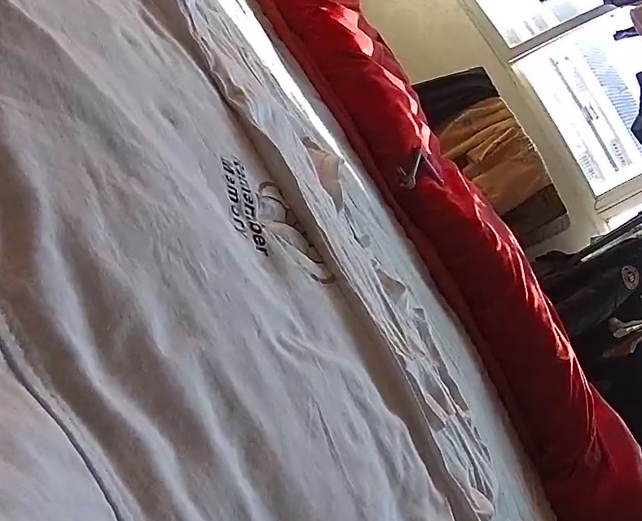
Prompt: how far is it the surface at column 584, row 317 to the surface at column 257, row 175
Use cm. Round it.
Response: 143 cm

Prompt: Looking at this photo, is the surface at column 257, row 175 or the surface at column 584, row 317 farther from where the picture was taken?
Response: the surface at column 584, row 317

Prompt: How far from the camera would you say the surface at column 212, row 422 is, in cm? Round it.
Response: 20 cm

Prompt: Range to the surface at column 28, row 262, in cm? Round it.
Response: 16 cm

